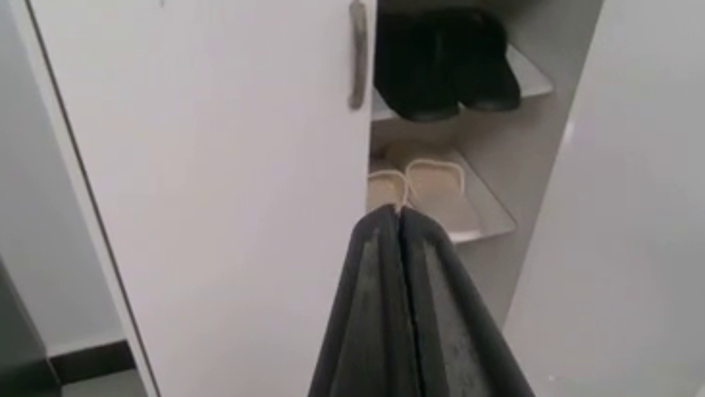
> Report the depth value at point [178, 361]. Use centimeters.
67.7cm
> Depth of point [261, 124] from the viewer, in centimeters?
52.7cm
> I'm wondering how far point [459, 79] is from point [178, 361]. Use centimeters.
42.4cm
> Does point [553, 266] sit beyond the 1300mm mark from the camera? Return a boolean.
False
